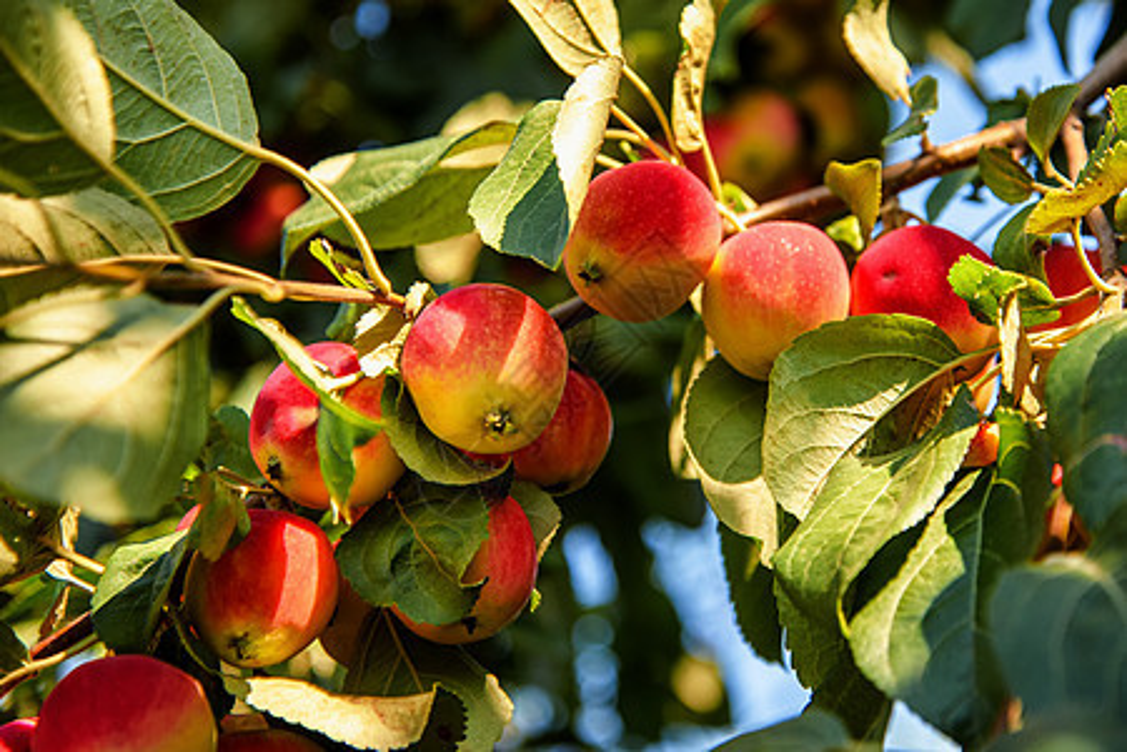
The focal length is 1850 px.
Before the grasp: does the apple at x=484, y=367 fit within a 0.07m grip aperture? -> yes
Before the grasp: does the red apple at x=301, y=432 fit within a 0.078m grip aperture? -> yes
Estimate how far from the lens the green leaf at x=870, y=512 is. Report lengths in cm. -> Close to 48.1cm.
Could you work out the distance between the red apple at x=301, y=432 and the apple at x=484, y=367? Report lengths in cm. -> Close to 5.7cm.
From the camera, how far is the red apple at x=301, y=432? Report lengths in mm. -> About 517mm.
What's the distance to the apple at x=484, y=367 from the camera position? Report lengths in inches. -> It's 19.8in away.
